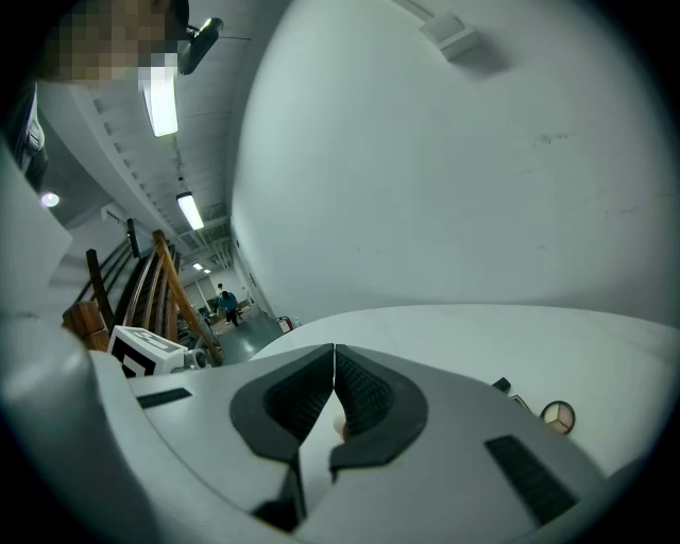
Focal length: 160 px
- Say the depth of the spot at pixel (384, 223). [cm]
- Estimated at 46 centimetres.
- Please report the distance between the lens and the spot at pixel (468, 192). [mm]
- I'd estimate 266 millimetres.
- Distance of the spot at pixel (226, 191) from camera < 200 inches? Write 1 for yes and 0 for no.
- 1
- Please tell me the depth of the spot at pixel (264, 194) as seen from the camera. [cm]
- 106 centimetres.
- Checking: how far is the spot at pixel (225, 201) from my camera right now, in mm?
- It's 2633 millimetres away.
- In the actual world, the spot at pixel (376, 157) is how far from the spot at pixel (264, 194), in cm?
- About 96 centimetres apart.
